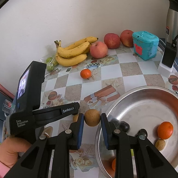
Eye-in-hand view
Seen from the camera, of the spot at pixel [108, 113] and the spot at pixel [124, 136] the further one is the spot at pixel [108, 113].
Seen from the camera, of the brown round fruit at pixel [92, 117] and the spot at pixel [64, 94] the further one is the spot at pixel [64, 94].
Seen from the camera, of the spot at pixel [104, 49] and the spot at pixel [46, 76] the further one is the spot at pixel [46, 76].
Seen from the camera, of the spot at pixel [136, 42] and the spot at pixel [156, 129] the further one is the spot at pixel [136, 42].
The brown round fruit at pixel [92, 117] and the spot at pixel [156, 129] sit about 6.4 inches from each other.
The distance from the spot at pixel [108, 113] to the spot at pixel [104, 49] is 9.2 inches.
A straight line from the spot at pixel [136, 42] to the spot at pixel [46, 76] would be 18.0 inches long.
Going straight from the spot at pixel [64, 94] to the spot at pixel [124, 136] covers 10.2 inches.
